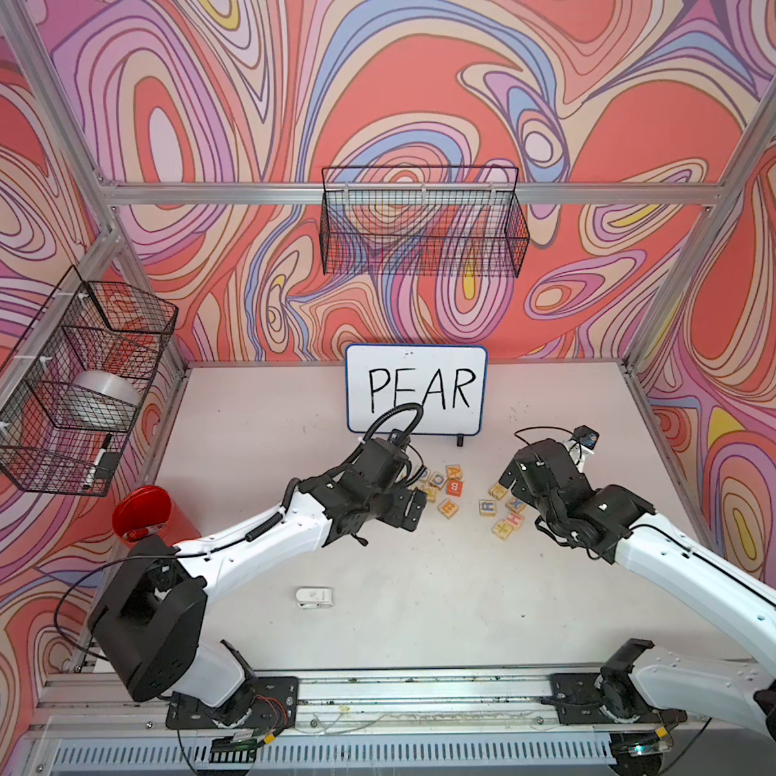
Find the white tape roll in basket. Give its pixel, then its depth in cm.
(115, 400), 71.4 cm
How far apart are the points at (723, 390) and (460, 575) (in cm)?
63.1
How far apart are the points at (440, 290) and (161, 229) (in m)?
0.61
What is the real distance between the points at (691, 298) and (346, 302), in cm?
77.0
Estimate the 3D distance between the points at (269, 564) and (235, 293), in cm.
76.2
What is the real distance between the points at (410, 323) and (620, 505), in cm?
72.8
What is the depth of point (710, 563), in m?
0.48
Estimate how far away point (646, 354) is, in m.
1.22
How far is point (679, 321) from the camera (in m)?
1.08
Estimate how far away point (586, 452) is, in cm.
71.0
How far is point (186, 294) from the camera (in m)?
1.10
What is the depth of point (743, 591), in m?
0.46
